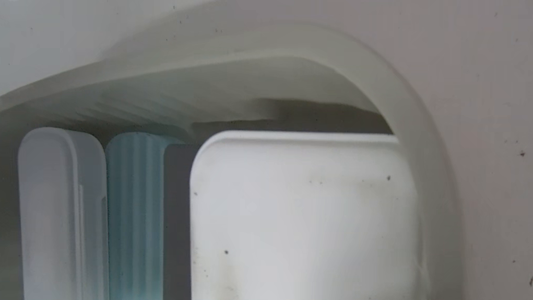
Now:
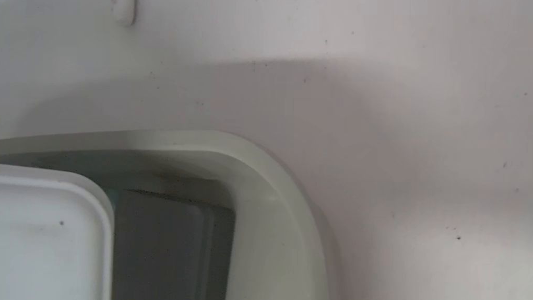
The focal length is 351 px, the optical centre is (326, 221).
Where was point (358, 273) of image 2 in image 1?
hidden
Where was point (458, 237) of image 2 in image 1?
[523, 152]
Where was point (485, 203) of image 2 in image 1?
out of view
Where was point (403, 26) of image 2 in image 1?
out of view
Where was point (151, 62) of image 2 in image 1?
out of view
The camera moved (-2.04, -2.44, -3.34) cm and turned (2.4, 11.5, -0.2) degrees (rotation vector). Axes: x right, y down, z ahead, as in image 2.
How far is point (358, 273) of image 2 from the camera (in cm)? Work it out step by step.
In image 1: hidden, so can't triangulate
Estimated depth ≈ 18.8 cm
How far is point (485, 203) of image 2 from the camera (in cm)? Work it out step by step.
In image 1: out of view, so can't triangulate
Estimated depth ≈ 16.8 cm
